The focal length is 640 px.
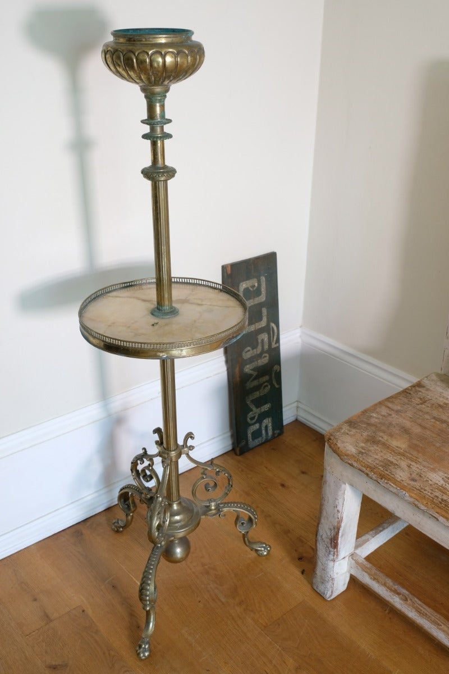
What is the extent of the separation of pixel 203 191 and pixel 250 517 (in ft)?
3.16

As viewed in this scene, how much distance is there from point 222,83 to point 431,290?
0.86m

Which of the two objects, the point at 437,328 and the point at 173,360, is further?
the point at 437,328

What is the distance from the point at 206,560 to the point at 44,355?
746 millimetres

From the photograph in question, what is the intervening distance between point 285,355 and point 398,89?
987 millimetres

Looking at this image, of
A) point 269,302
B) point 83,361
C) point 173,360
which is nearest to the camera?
point 173,360

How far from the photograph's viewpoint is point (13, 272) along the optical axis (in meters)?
1.63

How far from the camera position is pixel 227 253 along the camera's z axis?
2072 mm

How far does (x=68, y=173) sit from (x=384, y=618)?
1.41 metres

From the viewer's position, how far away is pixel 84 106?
1.61 metres

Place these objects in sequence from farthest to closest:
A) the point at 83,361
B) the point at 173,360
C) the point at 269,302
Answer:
the point at 269,302 → the point at 83,361 → the point at 173,360

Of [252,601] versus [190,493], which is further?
[190,493]

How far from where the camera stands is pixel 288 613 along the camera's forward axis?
1.69 m

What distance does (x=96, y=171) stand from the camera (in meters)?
1.69

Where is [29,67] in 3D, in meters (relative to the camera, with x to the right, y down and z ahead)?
(-0.45, -0.63, 1.50)

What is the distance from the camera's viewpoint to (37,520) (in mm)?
1904

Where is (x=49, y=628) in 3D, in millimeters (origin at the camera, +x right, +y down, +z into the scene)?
(-447, 744, 1649)

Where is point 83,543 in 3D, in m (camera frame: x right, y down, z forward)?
(-0.42, 0.61, 1.91)

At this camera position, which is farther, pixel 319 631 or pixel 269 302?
pixel 269 302

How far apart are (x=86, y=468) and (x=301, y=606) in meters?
0.74

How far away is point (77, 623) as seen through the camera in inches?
65.5

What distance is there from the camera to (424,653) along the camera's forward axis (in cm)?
160

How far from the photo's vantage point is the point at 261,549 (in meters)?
1.86
